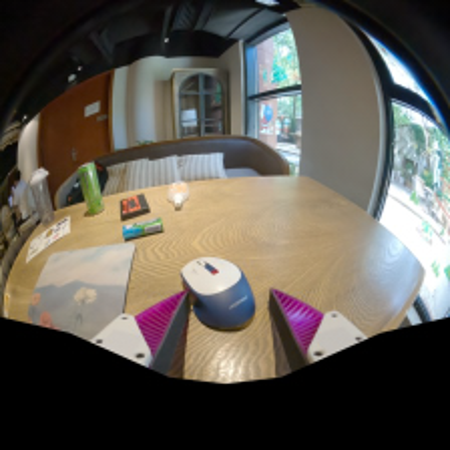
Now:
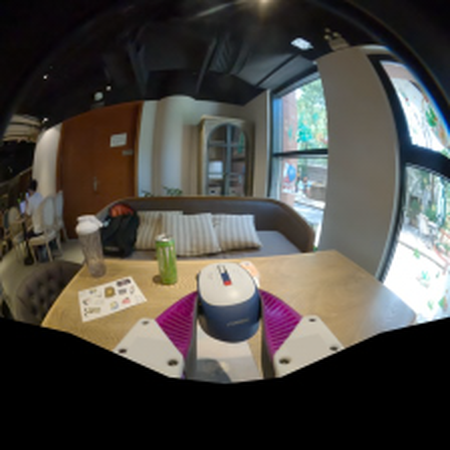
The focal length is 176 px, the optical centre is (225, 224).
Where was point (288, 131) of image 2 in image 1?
[263, 74]
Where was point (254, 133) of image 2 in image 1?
[228, 80]
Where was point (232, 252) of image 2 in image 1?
hidden
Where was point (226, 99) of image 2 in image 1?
[198, 53]
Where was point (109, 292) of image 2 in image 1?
[49, 233]
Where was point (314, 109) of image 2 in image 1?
[287, 52]
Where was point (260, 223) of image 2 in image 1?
[229, 161]
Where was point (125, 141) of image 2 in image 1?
[99, 108]
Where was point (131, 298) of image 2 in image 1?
[60, 232]
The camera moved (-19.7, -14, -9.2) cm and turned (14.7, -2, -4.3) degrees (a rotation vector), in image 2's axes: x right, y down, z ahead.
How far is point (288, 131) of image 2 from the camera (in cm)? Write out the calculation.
In image 1: (263, 74)
Lens distortion: too large to triangulate
Depth by eye: about 207.8 cm
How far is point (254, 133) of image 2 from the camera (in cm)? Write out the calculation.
In image 1: (228, 80)
Lens distortion: too large to triangulate
Depth by eye: about 262.1 cm
